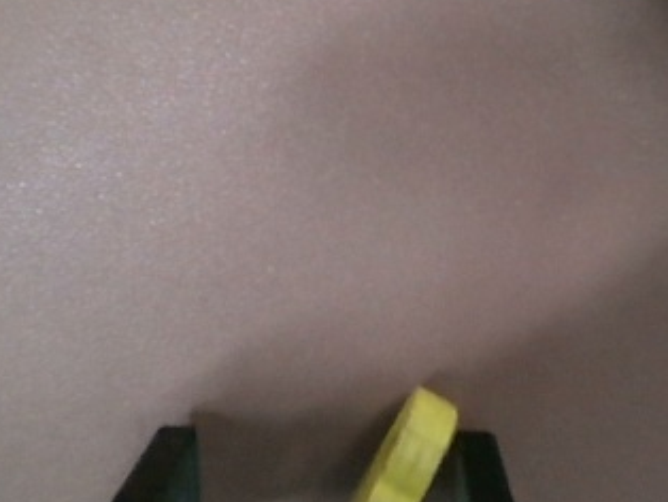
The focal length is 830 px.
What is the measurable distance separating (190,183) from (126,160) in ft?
0.043

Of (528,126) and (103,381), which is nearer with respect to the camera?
(528,126)

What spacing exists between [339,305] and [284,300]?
1.1 centimetres

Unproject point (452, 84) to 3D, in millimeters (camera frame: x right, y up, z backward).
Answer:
(21, 30, -146)

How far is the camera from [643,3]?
137mm

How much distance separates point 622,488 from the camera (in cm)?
15.7

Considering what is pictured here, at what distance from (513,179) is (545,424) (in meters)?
0.047

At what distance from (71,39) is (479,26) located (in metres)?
0.076

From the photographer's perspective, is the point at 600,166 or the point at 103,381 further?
the point at 103,381

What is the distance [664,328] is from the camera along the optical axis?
150 millimetres

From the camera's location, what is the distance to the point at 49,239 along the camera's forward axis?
163 millimetres

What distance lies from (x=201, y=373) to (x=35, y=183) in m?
0.048

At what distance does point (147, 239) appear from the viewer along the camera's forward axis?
160mm

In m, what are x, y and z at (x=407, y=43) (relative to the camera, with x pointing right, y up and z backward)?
(0.013, 0.037, -0.145)

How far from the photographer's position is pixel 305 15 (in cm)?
14.7

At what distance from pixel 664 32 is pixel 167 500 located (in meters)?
0.116

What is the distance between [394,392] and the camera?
0.159m

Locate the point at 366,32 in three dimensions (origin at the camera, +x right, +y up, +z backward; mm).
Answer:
(6, 39, -146)

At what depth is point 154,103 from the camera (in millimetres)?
154

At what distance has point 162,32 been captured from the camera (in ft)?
0.495

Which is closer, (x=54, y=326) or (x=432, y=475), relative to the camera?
(x=432, y=475)
